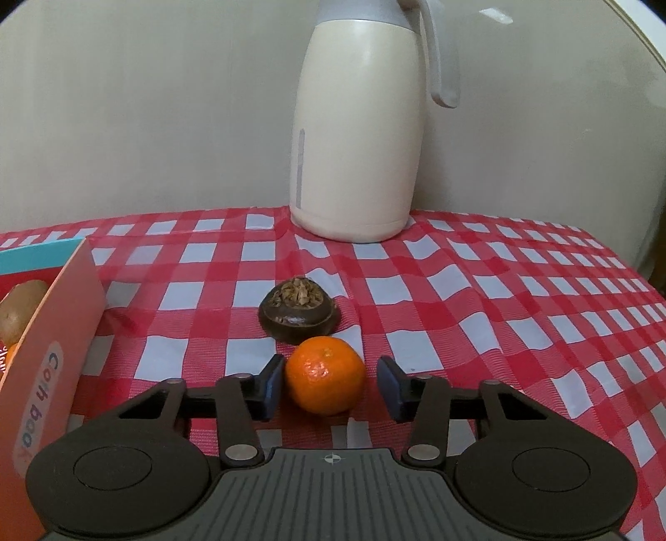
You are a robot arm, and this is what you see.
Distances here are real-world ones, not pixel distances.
* **direct distance the point at 459,359–the point at 169,362:** 6.8 in
* **camera depth of the mandarin located at 325,375:** 5.0 in
* **the cream thermos jug located at 358,137 z-depth:** 9.0 in
* **estimated depth of the dark dried fruit shell located at 298,310:** 6.7 in
* **the red-and-white checked tablecloth located at 498,299 depth value:** 9.1 in
